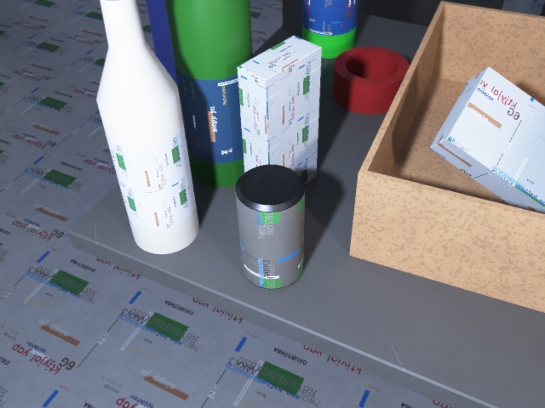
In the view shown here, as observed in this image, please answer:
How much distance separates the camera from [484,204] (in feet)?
1.741

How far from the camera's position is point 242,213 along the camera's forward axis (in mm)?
553

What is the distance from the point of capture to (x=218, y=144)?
0.685 meters

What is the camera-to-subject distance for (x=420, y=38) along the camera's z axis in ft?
3.263

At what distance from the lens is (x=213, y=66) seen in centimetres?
61.4

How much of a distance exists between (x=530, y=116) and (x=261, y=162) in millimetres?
284

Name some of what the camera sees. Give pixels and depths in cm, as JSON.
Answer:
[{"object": "box", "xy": [282, 107], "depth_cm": 61.7}]

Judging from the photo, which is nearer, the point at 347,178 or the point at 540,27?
the point at 347,178

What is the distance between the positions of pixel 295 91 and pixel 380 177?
13.6 cm

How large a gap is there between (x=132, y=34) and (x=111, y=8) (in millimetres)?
27

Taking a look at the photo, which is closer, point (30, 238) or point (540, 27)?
point (540, 27)

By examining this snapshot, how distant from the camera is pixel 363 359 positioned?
56.5 cm

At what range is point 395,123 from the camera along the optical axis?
0.666 metres

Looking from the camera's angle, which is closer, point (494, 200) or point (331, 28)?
point (494, 200)

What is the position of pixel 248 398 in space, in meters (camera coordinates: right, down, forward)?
(-0.051, 0.408, 1.229)

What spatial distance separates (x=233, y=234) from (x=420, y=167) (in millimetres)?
258

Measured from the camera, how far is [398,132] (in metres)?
0.714

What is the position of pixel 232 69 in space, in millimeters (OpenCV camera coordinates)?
(-42, -144, 624)
